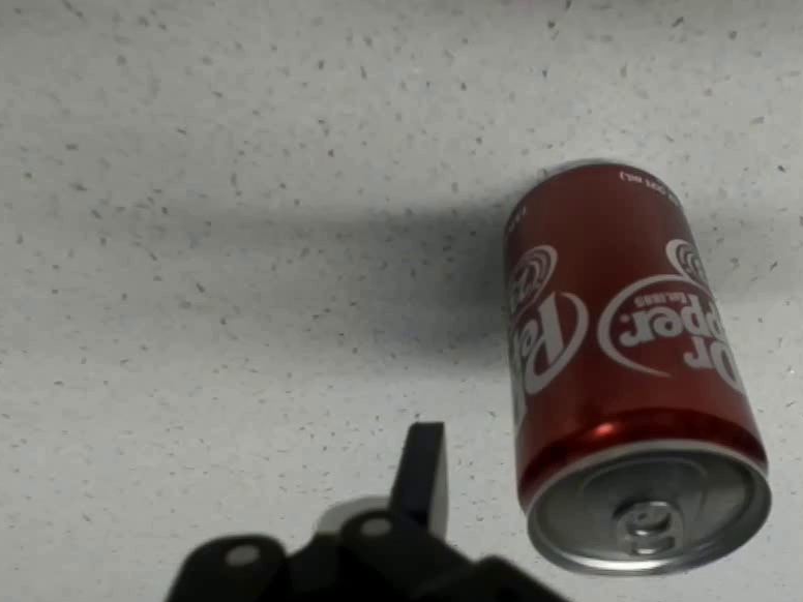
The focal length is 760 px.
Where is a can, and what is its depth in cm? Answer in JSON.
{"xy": [641, 458], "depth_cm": 15.5}
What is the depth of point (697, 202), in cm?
23.2
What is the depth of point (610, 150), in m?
0.218
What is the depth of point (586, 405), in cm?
16.0
